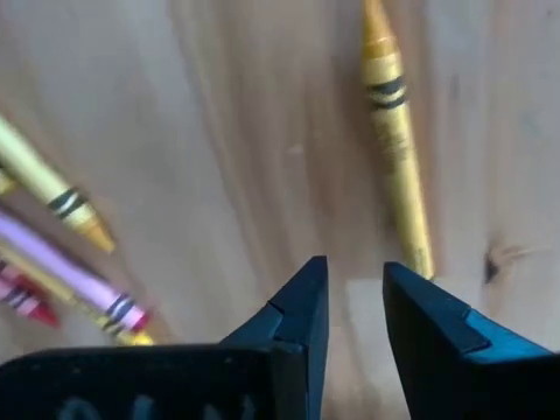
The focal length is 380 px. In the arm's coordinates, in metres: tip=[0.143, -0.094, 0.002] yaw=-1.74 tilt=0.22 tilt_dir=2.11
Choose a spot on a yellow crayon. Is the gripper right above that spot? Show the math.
Yellow crayon: pixel (394, 149)
Where the gripper would land: (369, 247)
Gap right in the picture ≈ 0.005 m
Gap up in the picture ≈ 0.033 m
Picture right, in the arm's axes = (cos(yaw), sin(yaw)) = (cos(-1.74), sin(-1.74)) = (-0.168, -0.986)
Picture up, in the arm's axes = (-sin(yaw), cos(yaw)) = (0.986, -0.168)
Move = gap right · picture right + gap up · picture up = 0.005 · (-0.168, -0.986) + 0.033 · (0.986, -0.168) = (0.032, -0.010) m
New position = tip + move = (0.143, -0.094) + (0.032, -0.010) = (0.175, -0.104) m
Length of the move = √(0.032² + (-0.010)²) = 0.034 m
Lined up (within 0.02 m)? 0.034 ≥ 0.02, so no
